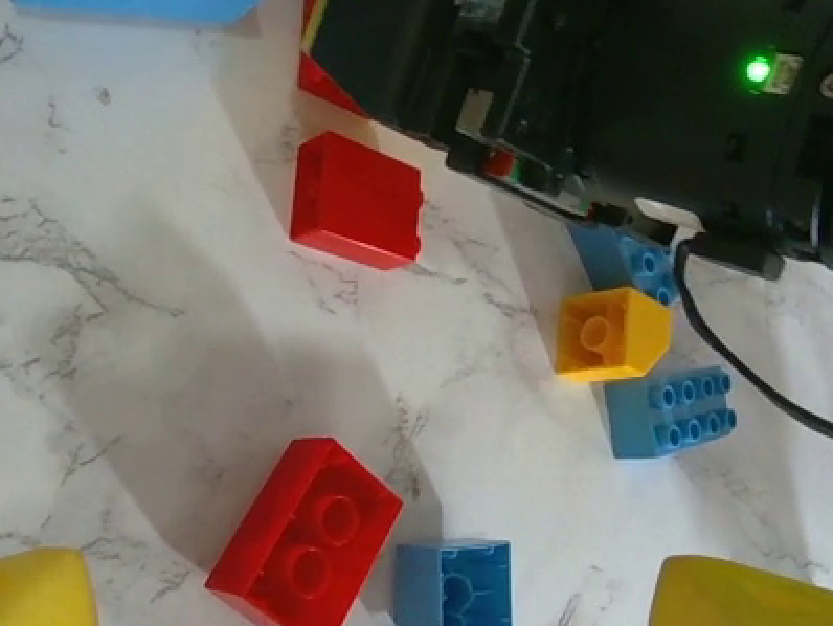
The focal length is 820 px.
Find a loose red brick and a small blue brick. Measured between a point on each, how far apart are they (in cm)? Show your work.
Loose red brick: at (306, 543), depth: about 21.6 cm
Small blue brick: at (453, 597), depth: about 25.9 cm
Gap across the image: about 5.1 cm
Depth gap = 25.9 - 21.6 = 4.3 cm
Total distance = sqrt(gap across the image^2 + depth gap^2) = sqrt(5.1^2 + 4.3^2) = 6.7 cm
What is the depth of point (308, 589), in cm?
21.3
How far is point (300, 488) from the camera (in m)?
0.212
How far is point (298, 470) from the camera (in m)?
0.218
